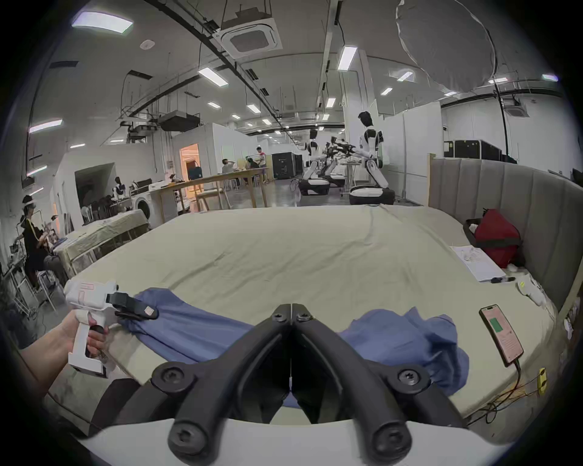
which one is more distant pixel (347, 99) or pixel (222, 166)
Pixel (222, 166)
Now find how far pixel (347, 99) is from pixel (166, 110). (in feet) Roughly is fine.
Approximately 24 feet
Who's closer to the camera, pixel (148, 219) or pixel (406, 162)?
Pixel (148, 219)
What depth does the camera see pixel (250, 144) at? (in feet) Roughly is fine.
Approximately 25 feet
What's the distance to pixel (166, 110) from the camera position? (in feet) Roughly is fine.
Approximately 16 feet
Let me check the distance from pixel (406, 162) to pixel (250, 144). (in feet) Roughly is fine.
Approximately 24 feet
